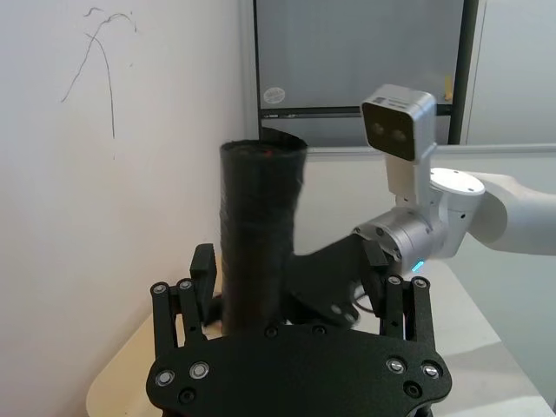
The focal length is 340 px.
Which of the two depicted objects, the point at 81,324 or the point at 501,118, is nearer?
the point at 81,324

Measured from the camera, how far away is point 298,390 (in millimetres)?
102

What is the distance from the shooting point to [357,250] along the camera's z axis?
0.883 feet

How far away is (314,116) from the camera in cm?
108.2

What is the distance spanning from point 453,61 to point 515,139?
0.29 metres

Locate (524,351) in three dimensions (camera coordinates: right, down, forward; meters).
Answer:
(0.669, 0.384, 0.916)

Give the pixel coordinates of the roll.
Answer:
(259, 234)

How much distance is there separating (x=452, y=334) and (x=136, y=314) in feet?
1.53

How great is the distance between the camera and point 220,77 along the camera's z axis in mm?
821

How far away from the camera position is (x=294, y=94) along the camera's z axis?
107.0 centimetres

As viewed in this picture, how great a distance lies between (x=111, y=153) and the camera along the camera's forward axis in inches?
16.00

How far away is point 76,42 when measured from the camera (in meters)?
0.34

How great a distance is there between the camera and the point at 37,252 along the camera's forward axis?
301 mm

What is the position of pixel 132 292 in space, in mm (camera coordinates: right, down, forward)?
(-194, 111, 457)

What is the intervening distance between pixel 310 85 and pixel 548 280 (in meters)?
0.84

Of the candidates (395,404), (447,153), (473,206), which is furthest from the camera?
(447,153)

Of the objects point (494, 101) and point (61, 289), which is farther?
point (494, 101)

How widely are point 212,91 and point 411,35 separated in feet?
2.07
